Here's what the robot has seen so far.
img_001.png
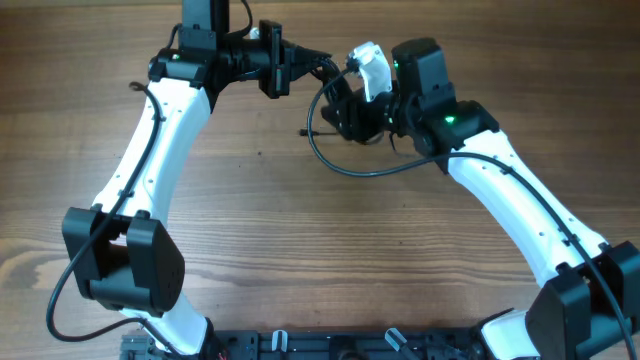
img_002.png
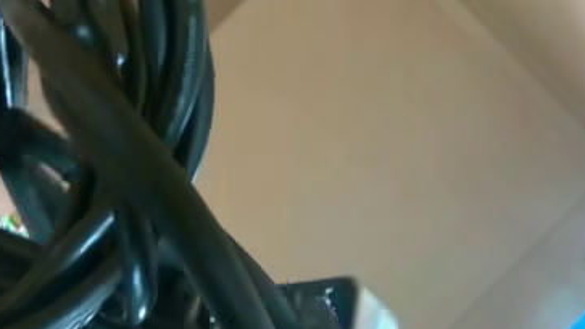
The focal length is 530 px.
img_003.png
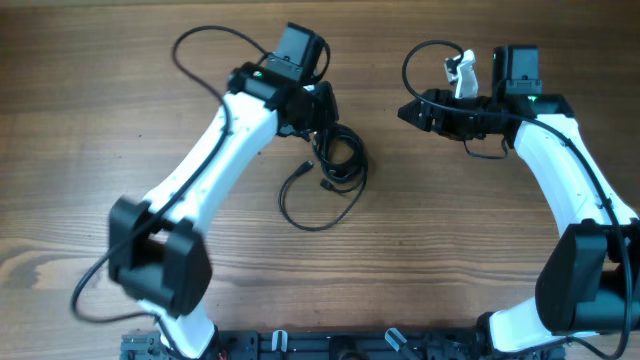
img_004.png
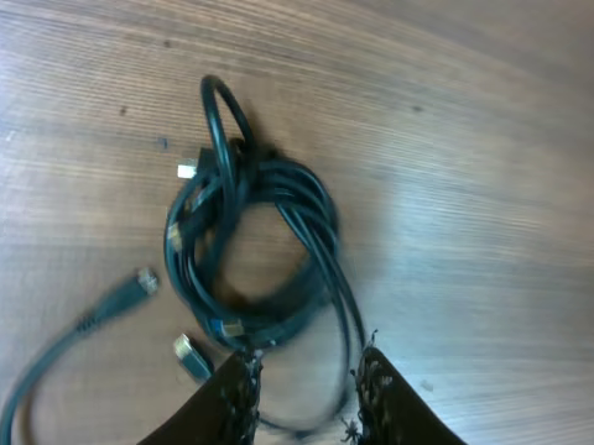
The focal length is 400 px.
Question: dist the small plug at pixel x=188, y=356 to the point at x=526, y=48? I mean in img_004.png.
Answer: About 12.5 inches

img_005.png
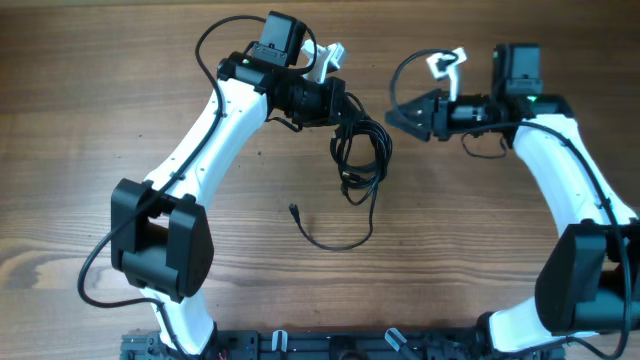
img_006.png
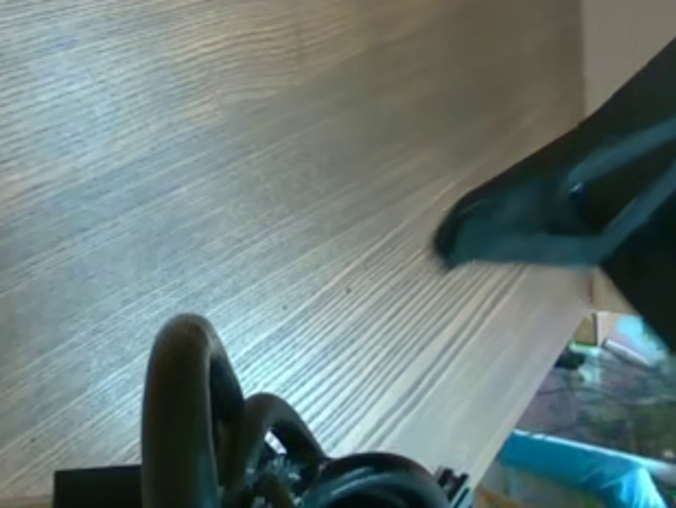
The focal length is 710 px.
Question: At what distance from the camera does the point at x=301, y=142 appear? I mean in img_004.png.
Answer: About 9.5 inches

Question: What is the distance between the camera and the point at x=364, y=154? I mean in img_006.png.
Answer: About 17.6 inches

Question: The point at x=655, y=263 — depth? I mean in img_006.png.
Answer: About 7.5 inches

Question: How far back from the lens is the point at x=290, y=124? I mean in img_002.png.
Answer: About 35.1 inches

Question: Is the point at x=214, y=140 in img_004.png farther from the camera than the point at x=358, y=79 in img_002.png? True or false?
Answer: False

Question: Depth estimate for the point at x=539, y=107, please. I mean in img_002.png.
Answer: About 33.8 inches

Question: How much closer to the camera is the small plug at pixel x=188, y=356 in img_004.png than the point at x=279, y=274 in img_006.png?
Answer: 5.7 inches

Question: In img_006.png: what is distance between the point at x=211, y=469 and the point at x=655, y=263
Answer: About 5.9 inches

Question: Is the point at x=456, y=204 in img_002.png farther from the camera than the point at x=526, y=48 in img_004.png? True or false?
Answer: True

